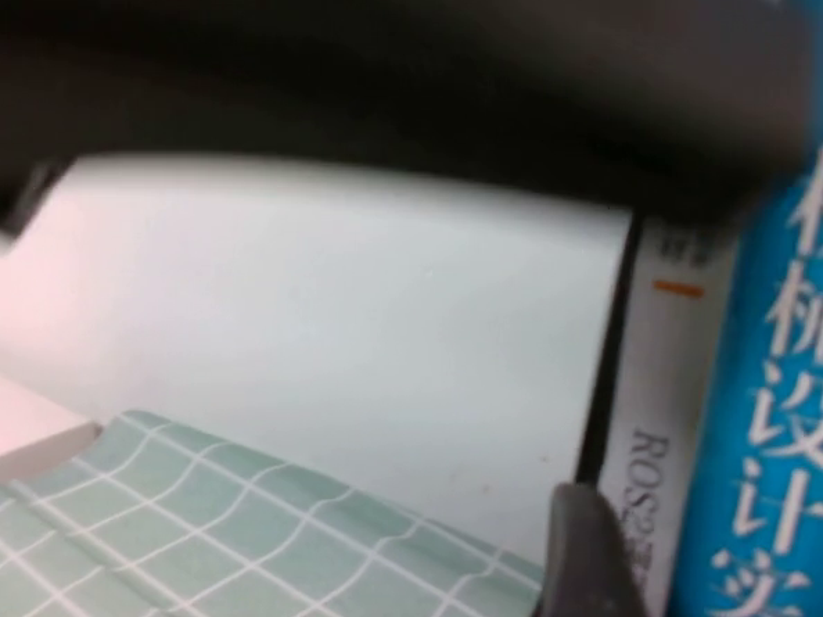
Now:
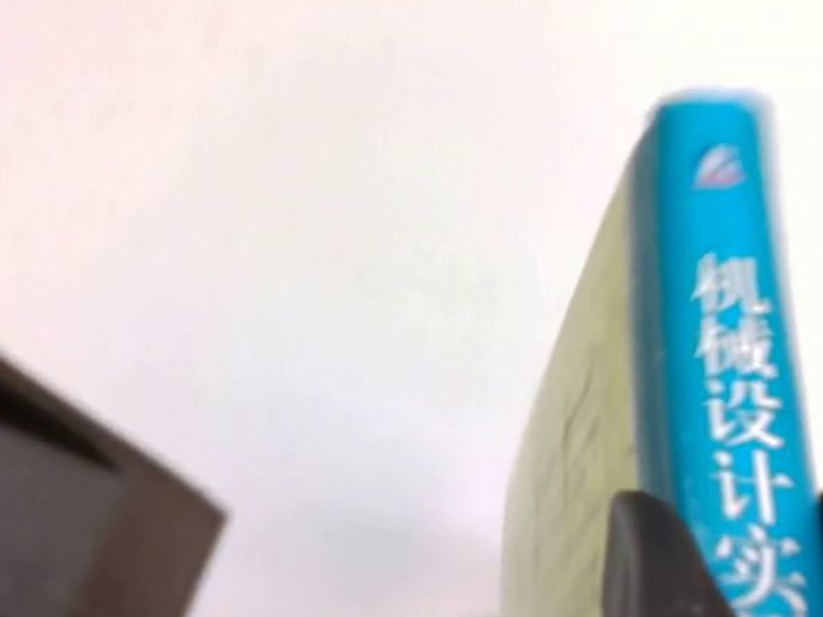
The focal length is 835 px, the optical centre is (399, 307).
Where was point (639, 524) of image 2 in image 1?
on the gripper
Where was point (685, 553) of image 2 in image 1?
on the gripper
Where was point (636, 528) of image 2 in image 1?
on the gripper
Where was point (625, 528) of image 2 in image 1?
on the gripper
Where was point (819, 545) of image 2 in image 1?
on the gripper
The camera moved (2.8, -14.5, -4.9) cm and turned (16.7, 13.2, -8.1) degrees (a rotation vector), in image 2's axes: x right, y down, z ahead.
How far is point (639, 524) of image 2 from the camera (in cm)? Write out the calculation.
Same point in image 1: it moves with the camera, so can't triangulate
Depth by eye ≈ 9.8 cm
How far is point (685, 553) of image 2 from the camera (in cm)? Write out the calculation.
Same point in image 1: it moves with the camera, so can't triangulate
Depth by eye ≈ 9.1 cm
